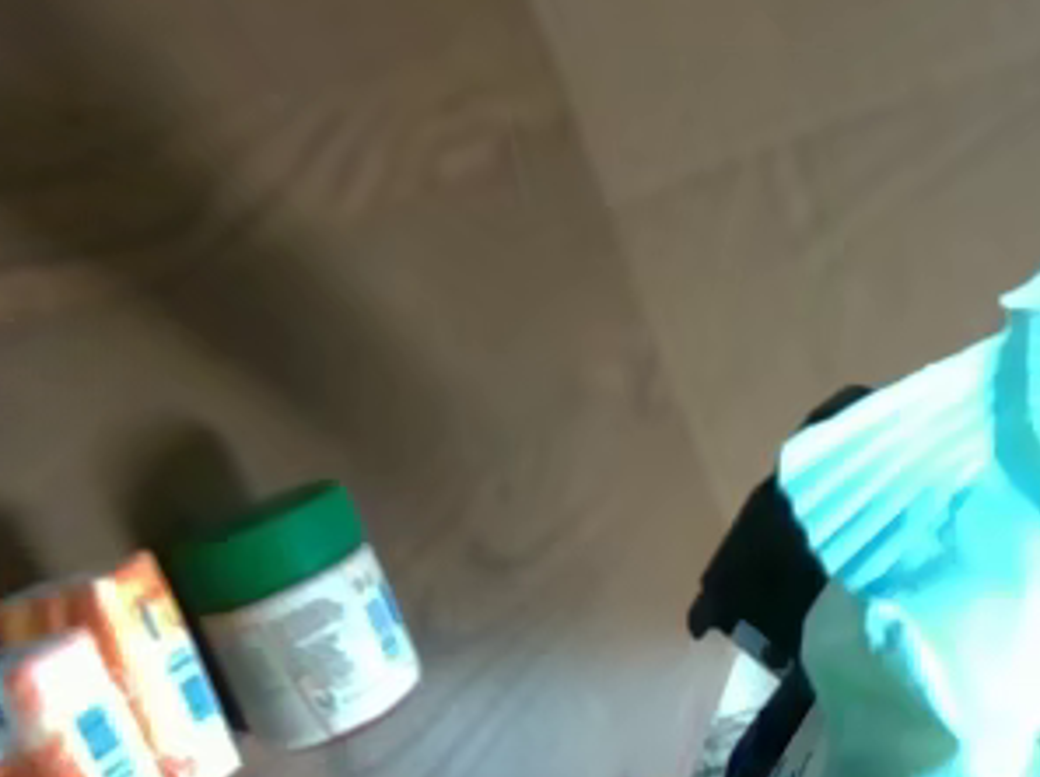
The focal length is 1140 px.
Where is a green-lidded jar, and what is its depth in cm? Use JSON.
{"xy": [281, 582], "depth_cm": 39.2}
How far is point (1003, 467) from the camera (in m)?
0.09
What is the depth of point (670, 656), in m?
0.85
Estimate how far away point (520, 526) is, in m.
0.67
